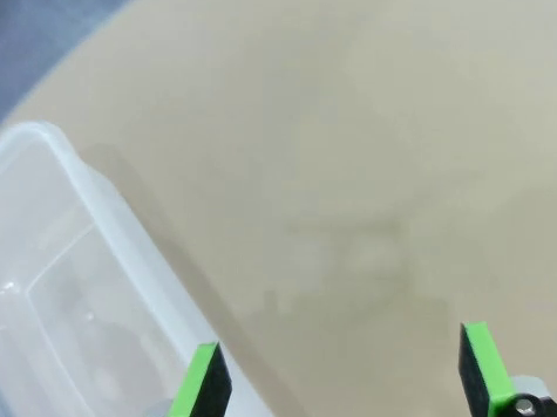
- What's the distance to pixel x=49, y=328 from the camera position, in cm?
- About 33.8 cm from the camera.
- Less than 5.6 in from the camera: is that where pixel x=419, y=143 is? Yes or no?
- no
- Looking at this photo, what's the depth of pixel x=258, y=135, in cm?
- That's 32.5 cm.
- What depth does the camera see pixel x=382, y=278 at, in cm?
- Roughly 29.7 cm.
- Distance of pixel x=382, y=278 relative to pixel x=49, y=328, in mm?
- The distance is about 292 mm.
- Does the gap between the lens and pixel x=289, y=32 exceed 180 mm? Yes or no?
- yes
